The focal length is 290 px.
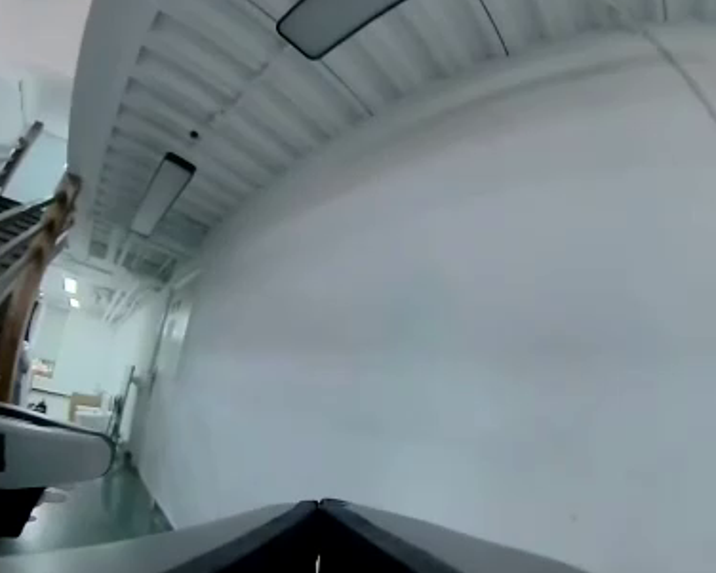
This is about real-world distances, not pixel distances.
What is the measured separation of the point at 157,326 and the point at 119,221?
124.1cm

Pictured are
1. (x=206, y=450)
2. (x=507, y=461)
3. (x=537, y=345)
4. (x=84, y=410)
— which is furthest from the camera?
(x=84, y=410)

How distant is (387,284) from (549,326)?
0.513 meters

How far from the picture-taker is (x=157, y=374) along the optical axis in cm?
232.6

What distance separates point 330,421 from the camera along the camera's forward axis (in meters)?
0.876

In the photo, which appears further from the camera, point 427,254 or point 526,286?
point 427,254

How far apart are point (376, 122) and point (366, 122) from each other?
0.085 metres

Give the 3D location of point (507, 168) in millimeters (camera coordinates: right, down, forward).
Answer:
(471, -384, 880)

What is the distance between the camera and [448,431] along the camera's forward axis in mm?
645

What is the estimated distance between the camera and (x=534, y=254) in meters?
0.717

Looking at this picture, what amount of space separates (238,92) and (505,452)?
196.5 centimetres

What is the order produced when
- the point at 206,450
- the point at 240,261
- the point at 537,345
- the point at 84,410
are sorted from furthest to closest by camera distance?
the point at 84,410, the point at 240,261, the point at 206,450, the point at 537,345

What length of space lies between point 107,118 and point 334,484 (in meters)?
2.300

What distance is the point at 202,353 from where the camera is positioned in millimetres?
1747

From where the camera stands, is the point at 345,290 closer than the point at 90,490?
Yes

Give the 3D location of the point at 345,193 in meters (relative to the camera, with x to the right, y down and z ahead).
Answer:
(-0.053, -0.447, 1.390)

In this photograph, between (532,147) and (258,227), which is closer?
(532,147)

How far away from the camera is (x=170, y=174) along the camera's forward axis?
5.054 ft

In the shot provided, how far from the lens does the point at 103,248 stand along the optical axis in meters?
2.887

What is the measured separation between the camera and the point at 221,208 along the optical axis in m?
2.413

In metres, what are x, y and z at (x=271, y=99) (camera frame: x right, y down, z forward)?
(-0.448, -1.068, 1.500)

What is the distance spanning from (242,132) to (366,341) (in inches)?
62.36

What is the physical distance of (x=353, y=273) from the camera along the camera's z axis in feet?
3.671
